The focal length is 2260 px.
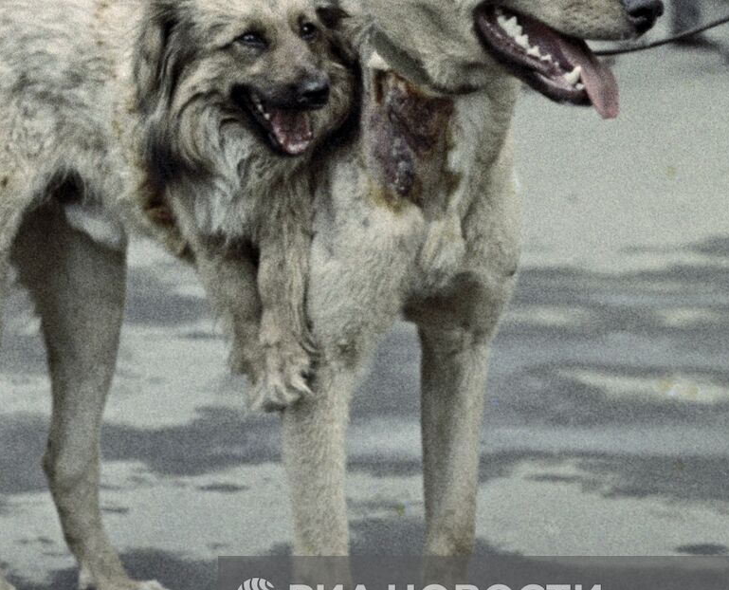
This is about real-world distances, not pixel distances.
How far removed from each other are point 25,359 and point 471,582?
9.83 ft

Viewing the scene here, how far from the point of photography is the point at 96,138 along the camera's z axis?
5.37 m

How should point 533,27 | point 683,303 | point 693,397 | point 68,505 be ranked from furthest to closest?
point 683,303, point 693,397, point 68,505, point 533,27

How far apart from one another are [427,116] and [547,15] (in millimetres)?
378

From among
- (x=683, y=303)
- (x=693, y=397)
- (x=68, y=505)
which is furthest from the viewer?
(x=683, y=303)

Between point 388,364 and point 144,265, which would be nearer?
point 388,364

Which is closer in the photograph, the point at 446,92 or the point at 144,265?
the point at 446,92

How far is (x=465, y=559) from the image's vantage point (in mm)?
5307

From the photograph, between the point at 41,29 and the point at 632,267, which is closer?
the point at 41,29

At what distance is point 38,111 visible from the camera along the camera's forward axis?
5427 mm

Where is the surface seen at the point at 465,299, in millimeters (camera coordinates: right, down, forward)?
(230, 10, 5130)

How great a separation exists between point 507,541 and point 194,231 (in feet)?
5.12

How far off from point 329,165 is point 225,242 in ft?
1.11

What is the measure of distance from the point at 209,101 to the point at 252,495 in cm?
191

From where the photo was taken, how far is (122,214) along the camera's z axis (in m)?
5.41

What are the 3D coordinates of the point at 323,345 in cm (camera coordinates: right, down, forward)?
(-9, 11, 492)

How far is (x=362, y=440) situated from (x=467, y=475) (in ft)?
6.97

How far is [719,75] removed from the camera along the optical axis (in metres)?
15.4

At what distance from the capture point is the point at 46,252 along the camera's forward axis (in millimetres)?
5853

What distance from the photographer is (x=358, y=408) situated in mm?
7757

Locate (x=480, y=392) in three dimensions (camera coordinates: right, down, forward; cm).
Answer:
(27, 22, 525)

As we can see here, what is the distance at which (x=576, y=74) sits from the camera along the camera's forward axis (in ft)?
15.5

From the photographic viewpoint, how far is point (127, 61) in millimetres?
5247
